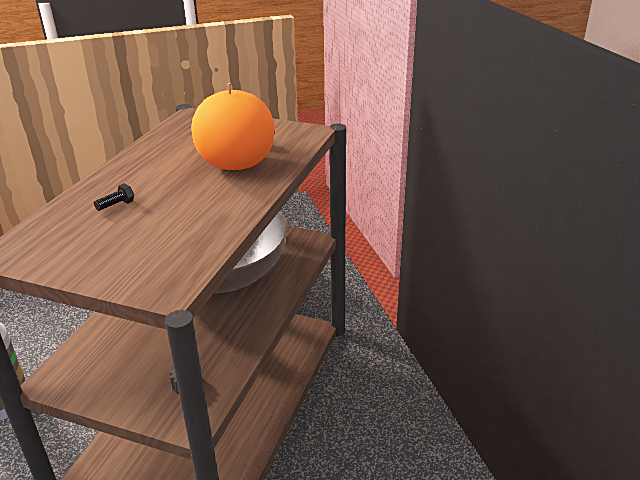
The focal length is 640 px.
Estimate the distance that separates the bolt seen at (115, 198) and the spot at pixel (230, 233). 116 mm
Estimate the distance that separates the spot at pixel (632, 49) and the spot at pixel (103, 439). 3210 mm
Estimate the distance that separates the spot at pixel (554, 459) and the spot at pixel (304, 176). 624 mm
